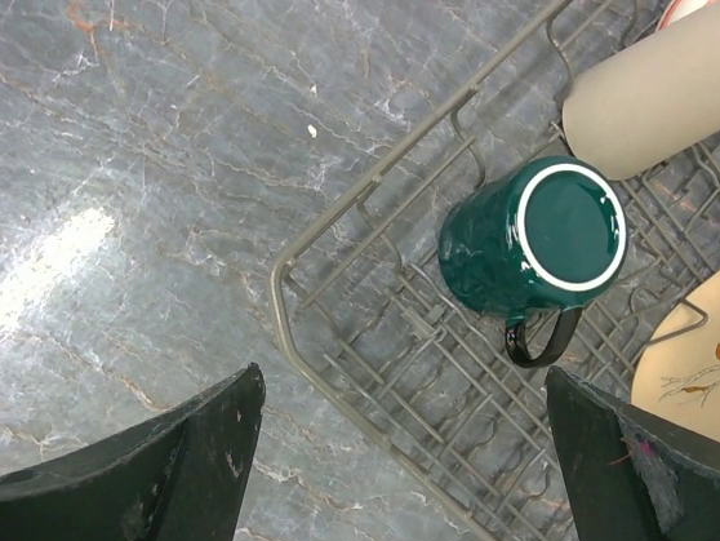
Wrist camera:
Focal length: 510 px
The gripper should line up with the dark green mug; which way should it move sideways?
right

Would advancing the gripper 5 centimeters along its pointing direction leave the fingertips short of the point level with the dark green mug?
yes

